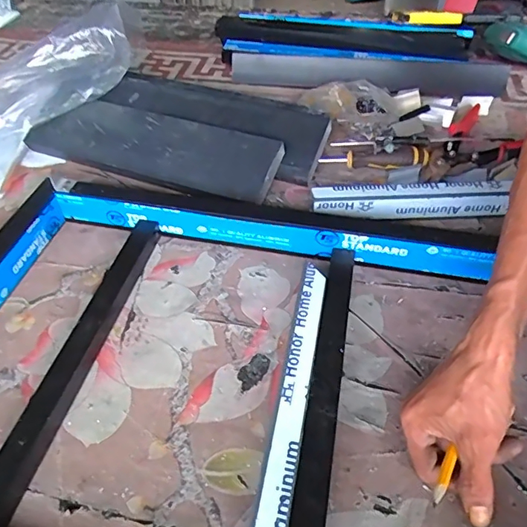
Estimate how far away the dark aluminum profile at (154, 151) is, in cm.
65.9
